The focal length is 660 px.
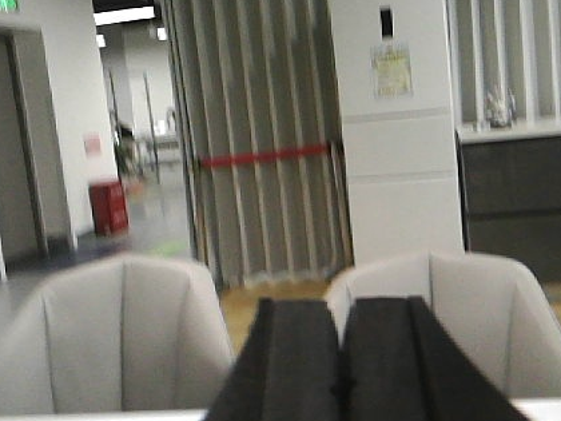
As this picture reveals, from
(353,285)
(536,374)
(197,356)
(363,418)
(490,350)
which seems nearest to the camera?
(363,418)

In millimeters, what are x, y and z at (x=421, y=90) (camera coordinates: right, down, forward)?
(683, -583, 3125)

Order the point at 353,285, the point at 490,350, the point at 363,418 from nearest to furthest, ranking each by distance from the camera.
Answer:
the point at 363,418, the point at 490,350, the point at 353,285

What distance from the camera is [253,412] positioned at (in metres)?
0.082

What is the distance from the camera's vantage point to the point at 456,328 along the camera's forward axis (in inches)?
43.44

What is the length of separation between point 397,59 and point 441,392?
317.9 cm

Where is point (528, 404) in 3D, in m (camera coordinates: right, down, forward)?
(0.352, 0.274, 0.934)

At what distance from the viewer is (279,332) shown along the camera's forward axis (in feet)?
0.322

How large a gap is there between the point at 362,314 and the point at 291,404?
0.087 feet

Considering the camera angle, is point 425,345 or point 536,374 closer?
point 425,345

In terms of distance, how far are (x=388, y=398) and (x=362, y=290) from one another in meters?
1.080

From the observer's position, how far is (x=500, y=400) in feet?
0.269

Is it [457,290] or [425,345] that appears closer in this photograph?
[425,345]

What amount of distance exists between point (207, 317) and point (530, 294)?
58.7cm

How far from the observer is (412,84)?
3.131 m

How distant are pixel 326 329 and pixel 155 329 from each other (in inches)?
50.05

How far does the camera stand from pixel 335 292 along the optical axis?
3.804ft

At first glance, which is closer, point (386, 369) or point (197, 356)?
point (386, 369)

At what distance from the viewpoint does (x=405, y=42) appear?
10.147 ft

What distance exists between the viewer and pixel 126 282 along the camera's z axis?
4.510 feet

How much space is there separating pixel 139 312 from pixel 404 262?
1.772ft

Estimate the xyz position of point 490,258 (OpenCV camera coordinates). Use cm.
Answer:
(36.9, 8.5, 113.8)

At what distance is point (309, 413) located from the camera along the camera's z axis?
0.081 m
